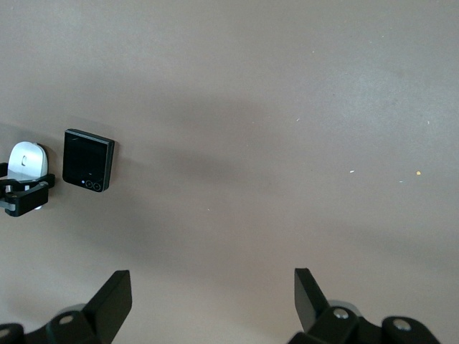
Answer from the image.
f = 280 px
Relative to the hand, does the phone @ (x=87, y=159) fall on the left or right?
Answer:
left
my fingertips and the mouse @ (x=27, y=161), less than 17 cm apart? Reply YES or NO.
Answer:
NO
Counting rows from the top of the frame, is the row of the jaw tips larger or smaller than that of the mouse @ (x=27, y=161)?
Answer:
larger
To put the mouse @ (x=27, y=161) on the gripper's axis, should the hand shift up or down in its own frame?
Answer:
up
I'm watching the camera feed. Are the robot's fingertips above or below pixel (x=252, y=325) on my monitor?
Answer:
above
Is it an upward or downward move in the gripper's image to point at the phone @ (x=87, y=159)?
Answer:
up
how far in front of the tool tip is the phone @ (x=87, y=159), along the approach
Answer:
about 25.7 cm
